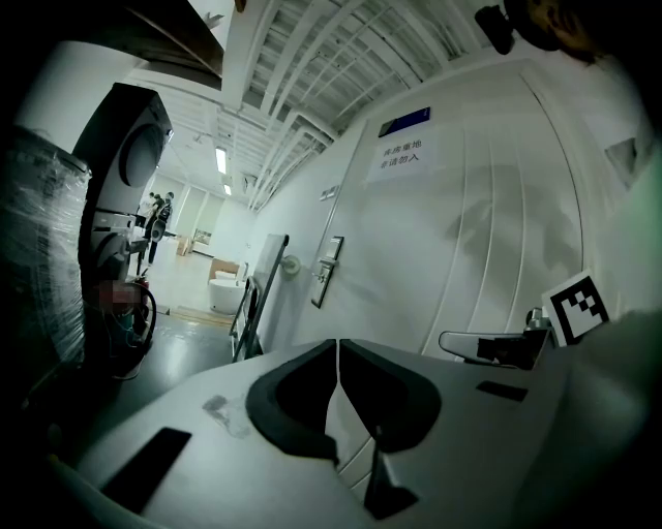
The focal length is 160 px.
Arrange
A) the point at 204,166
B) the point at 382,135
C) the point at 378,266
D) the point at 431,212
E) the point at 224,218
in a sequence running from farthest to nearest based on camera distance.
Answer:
1. the point at 224,218
2. the point at 204,166
3. the point at 382,135
4. the point at 378,266
5. the point at 431,212

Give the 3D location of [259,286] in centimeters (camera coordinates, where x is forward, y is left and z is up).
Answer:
(102.9, 52.4, -16.1)

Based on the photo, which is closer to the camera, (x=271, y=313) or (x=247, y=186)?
(x=271, y=313)

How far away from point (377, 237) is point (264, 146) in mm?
2767

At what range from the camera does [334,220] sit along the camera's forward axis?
772 millimetres

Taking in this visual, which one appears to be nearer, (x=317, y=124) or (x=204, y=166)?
(x=317, y=124)

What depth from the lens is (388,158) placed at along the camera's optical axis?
1.944 ft

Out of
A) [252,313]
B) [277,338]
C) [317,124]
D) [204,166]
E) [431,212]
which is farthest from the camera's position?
[204,166]

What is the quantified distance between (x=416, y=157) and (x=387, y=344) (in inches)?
25.88

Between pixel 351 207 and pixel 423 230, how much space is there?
37.8cm

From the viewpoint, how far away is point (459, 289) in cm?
30.5

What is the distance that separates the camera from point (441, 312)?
1.058 feet

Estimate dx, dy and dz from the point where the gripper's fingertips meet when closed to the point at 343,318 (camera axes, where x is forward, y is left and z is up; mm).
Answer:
(439, -29, -147)

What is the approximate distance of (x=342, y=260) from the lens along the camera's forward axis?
2.108 ft

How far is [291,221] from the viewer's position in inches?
61.11

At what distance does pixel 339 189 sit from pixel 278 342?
1.085 meters

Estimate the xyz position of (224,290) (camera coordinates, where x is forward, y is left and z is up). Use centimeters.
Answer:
(211.2, 168.0, -41.8)

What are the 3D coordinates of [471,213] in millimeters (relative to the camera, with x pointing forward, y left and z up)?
(316, -354, 131)

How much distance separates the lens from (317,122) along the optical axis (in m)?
1.152

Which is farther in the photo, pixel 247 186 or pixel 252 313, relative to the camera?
pixel 247 186

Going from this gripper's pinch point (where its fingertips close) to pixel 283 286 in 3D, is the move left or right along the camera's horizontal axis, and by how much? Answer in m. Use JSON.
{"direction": "left", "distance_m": 0.397}

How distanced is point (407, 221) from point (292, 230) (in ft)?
3.824

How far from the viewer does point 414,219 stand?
1.455 feet

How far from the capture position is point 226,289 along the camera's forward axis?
2.118m

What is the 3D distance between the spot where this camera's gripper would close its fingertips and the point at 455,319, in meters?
0.335

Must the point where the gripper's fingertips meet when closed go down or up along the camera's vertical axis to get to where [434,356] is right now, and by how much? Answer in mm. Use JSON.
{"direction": "down", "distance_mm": 167}

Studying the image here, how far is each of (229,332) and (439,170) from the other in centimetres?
202.4
